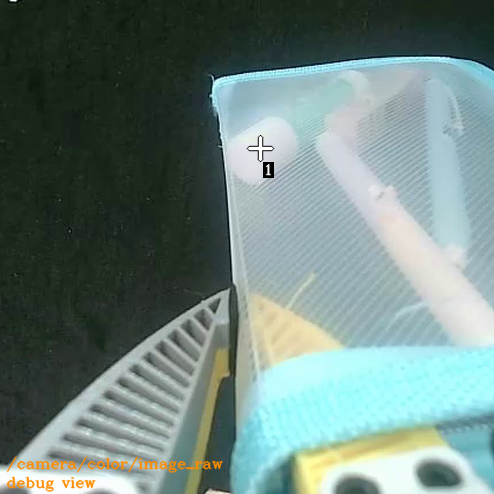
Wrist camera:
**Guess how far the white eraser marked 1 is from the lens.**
0.258 m

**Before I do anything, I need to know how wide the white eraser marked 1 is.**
0.037 m

